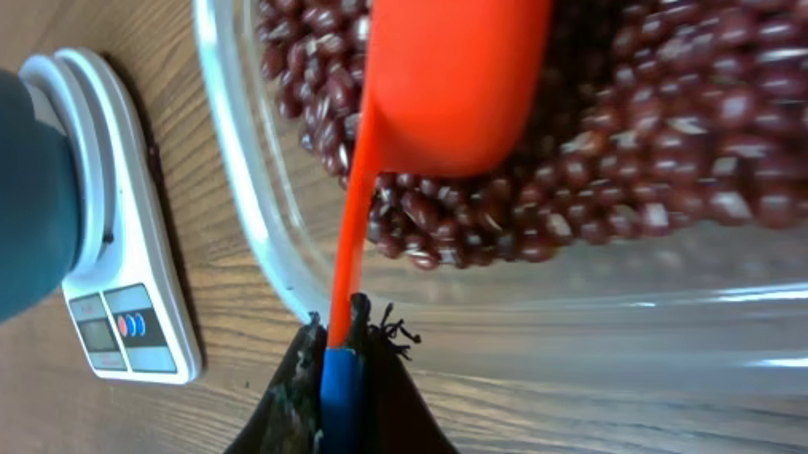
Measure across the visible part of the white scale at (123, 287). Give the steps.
True size ≈ 21.2 cm
Edge pixels: (60, 51), (147, 381)
Apparent size = sqrt((147 - 60)^2 + (381 - 51)^2) = 341 px
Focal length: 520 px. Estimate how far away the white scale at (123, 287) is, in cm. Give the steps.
Distance from the camera = focal length * true size / apparent size = 520 * 21.2 / 341 = 32.3 cm
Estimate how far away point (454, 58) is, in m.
0.09
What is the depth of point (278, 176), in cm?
12.5
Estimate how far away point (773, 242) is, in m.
0.12
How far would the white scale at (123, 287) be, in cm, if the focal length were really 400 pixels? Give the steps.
Distance from the camera = focal length * true size / apparent size = 400 * 21.2 / 341 = 24.9 cm
